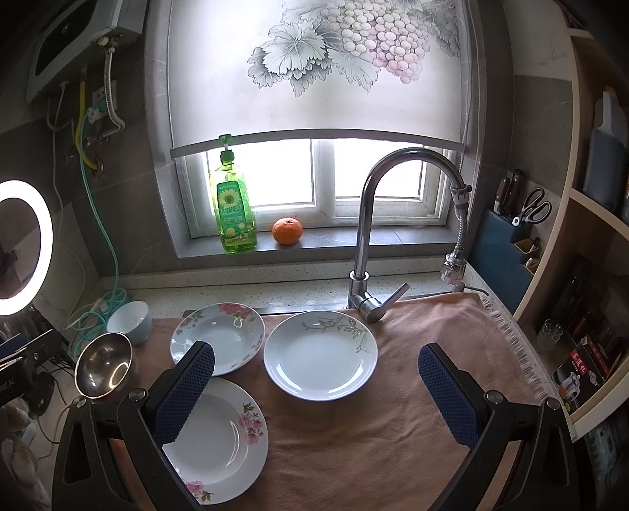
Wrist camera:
### Judging from the image, how far is the green bottle at (234,212) from the tan cloth at (393,444)?
A: 74 in B: 21 in C: 39 in
B: 21 in

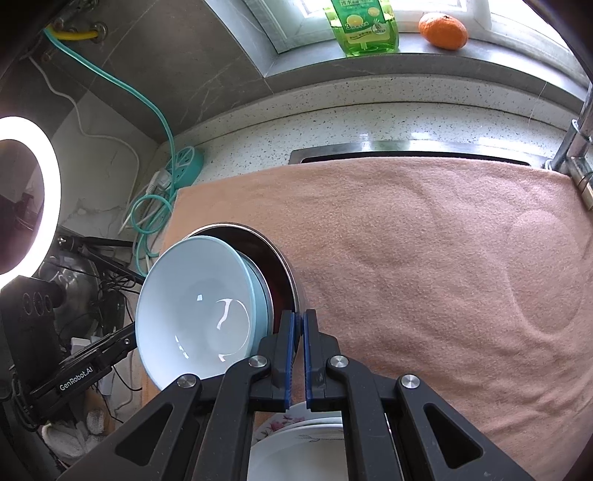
### Judging from the image, how far is the teal power strip at (185,163) from the peach towel at (408,259)?
A: 33 in B: 64 in C: 17 in
C: 17 in

